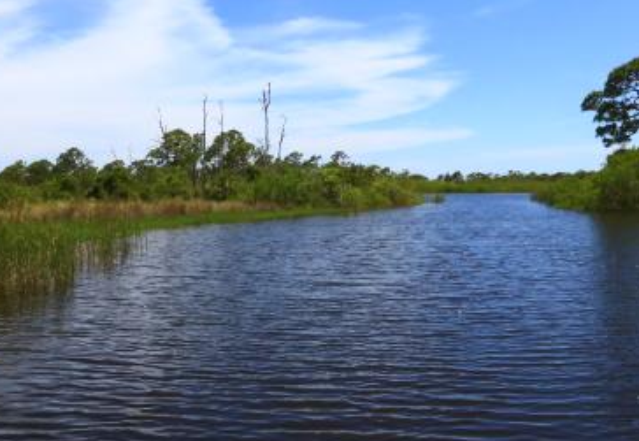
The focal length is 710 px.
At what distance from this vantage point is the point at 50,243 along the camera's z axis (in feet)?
82.7

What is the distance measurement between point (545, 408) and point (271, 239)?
29482 millimetres

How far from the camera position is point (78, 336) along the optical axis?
1544cm

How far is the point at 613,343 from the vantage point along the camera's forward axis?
14.2 metres

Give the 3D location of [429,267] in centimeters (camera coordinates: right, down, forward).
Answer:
(407, 178, 2657)

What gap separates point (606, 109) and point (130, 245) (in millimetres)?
58700

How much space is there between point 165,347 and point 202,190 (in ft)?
182

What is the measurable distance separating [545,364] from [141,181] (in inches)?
2054

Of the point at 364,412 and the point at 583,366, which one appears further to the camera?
the point at 583,366

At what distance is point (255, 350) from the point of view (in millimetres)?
14197

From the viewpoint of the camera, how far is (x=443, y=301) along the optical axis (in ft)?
63.4

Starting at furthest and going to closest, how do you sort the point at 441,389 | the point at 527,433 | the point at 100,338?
1. the point at 100,338
2. the point at 441,389
3. the point at 527,433

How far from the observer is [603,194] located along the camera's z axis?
63265 millimetres

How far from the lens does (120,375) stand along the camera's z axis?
1250 cm

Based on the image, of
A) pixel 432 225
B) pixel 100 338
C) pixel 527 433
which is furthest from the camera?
pixel 432 225

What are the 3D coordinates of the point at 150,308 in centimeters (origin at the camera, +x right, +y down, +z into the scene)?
(-454, 235, 1884)

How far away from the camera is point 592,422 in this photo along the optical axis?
9.77 m

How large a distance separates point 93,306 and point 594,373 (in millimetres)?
12776

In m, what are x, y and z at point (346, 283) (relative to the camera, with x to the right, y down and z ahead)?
(0.86, 2.04, 22.88)

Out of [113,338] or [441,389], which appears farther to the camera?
[113,338]

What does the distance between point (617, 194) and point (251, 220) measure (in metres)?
32.0

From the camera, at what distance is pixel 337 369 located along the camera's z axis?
41.8 feet

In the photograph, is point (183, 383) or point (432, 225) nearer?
point (183, 383)
